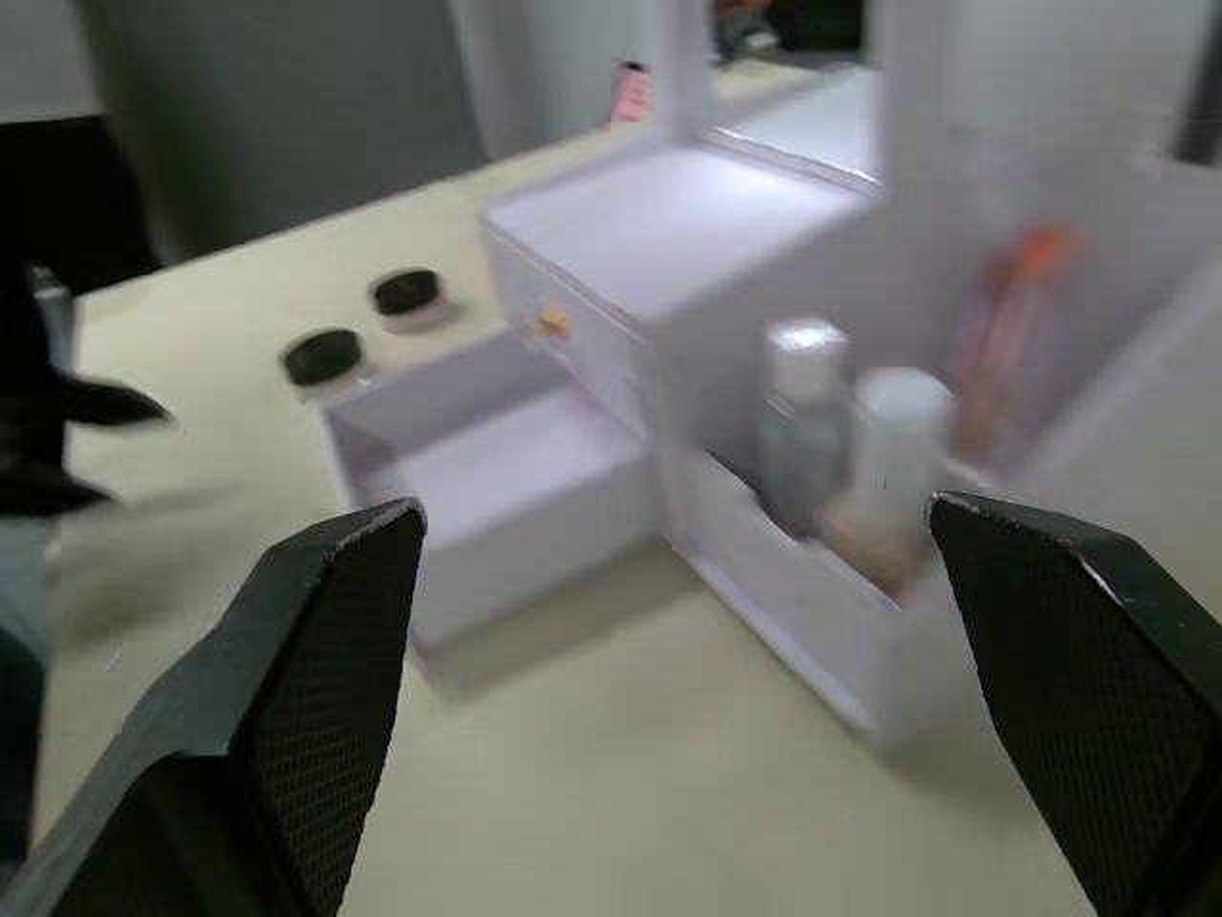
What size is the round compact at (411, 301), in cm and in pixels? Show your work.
Real size ≈ 4.8 cm
Opposite edges: (379, 314), (441, 290)
Size in the image = √((441 - 379)² + (314 - 290)²) = 66 px
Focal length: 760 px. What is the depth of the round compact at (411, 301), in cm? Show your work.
Distance from the camera = focal length × real size / size in the image = 760 × 4.8 / 66 = 55.3 cm
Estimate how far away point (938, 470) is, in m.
0.214
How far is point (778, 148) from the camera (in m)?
0.372
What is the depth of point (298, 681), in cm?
6.2
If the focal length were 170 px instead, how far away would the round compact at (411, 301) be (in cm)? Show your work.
Distance from the camera = focal length × real size / size in the image = 170 × 4.8 / 66 = 12.4 cm
